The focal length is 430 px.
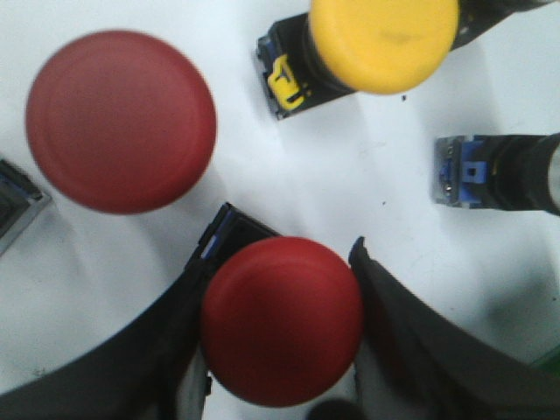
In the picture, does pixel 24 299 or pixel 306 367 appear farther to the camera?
pixel 24 299

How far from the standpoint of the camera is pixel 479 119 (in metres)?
0.198

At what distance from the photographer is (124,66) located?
8.9 cm

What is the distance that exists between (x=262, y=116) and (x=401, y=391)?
0.117 meters

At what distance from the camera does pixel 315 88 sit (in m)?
0.138

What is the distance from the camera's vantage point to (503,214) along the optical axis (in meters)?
0.204

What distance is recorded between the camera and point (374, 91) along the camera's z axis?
108 mm

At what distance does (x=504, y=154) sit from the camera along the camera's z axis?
158 mm

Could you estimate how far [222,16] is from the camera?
16.6 cm

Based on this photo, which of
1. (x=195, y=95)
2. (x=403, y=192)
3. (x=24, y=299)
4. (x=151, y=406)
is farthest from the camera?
(x=403, y=192)

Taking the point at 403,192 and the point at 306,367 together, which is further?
the point at 403,192

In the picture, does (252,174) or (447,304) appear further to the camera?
(447,304)

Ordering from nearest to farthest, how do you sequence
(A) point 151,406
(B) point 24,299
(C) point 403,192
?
1. (A) point 151,406
2. (B) point 24,299
3. (C) point 403,192

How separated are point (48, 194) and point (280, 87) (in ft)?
0.303

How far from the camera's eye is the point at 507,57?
19.9cm

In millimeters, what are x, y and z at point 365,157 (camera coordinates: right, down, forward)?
(36, -14, 185)

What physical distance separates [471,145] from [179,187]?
126mm

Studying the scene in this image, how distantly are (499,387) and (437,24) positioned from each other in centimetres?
8.3

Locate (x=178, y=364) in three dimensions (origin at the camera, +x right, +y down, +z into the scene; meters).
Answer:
(-0.020, 0.035, 0.086)

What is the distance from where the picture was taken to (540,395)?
61 mm

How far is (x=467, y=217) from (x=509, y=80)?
6.6 cm

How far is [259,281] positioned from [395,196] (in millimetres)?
108

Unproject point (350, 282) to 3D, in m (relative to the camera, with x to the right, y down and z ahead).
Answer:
(0.017, 0.023, 0.106)
